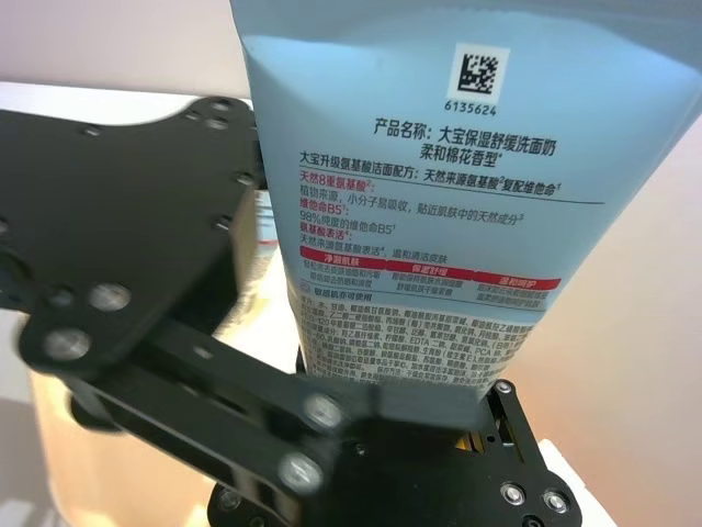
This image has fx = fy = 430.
The surface at (x=601, y=451) is at a depth of 341 millimetres.
The surface at (x=375, y=509) appears at a camera distance of 104 millimetres.
A string stretched from the surface at (x=606, y=411) to the surface at (x=44, y=46) would measure 726 millimetres.
In this image, the depth of the surface at (x=606, y=411) is roughly 333 millimetres.
The depth of the surface at (x=629, y=414) is 319 millimetres.
